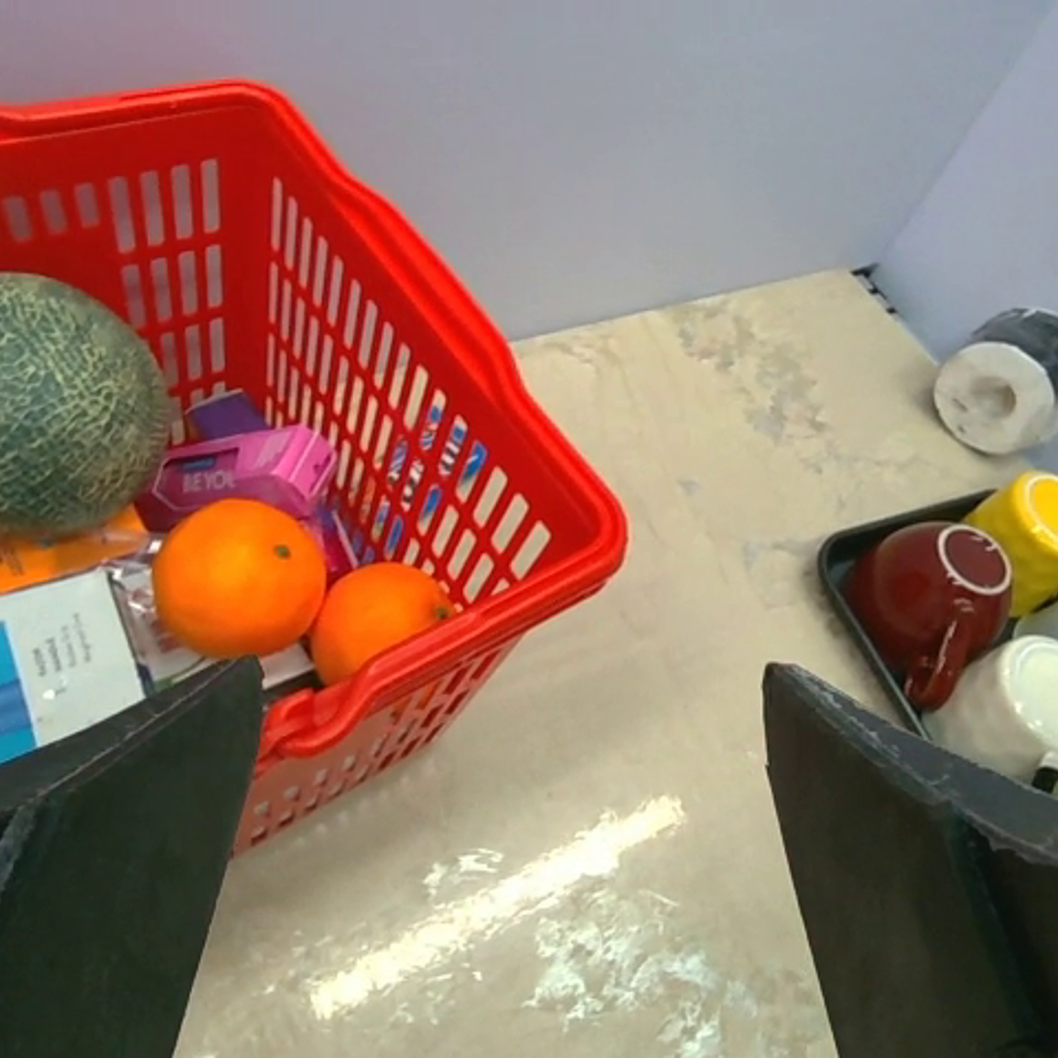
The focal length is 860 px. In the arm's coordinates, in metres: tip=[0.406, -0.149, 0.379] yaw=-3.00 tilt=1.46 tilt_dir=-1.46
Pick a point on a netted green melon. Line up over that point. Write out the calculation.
Netted green melon: at (20, 395)
Where the gripper would land: (386, 988)
Gap right in the picture: about -0.178 m
Gap up in the picture: about 0.183 m
Picture right, in the arm's axes = (cos(yaw), sin(yaw)) = (cos(-3.00), sin(-3.00)) = (-0.990, -0.141)
Picture up, in the arm's axes = (-sin(yaw), cos(yaw)) = (0.141, -0.990)
Move = gap right * picture right + gap up * picture up = -0.178 * (-0.990, -0.141) + 0.183 * (0.141, -0.990) = (0.202, -0.156) m
Target = tip + move = (0.406, -0.149) + (0.202, -0.156) = (0.608, -0.305) m
Distance to move = sqrt(0.202^2 + (-0.156)^2) = 0.255 m
Lined up to begin with (within 0.02 m)? 0.255 >= 0.02, so no
